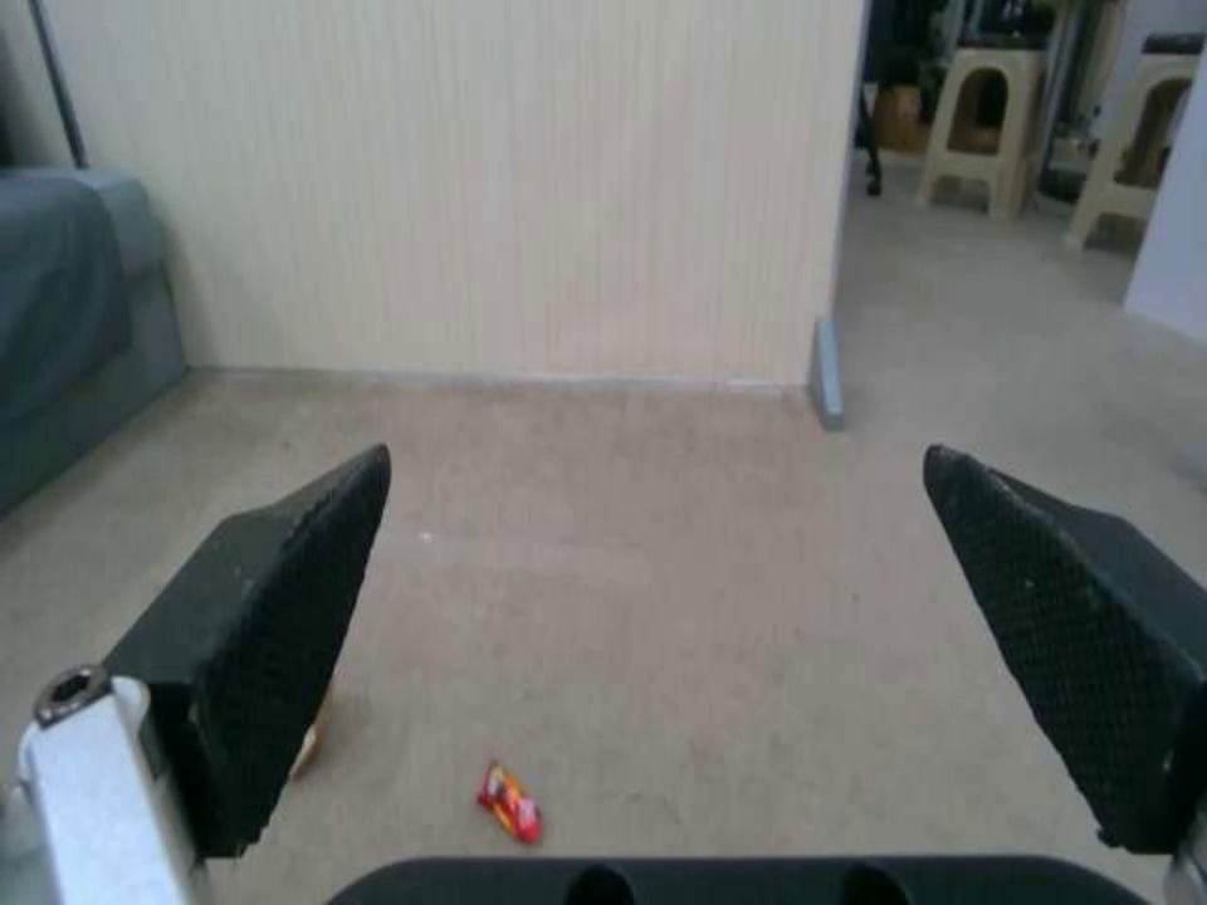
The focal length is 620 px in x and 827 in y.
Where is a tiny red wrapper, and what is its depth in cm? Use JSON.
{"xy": [509, 803], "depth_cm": 52.8}
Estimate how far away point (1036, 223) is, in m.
2.26
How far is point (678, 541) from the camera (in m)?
0.82
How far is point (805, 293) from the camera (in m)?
1.11
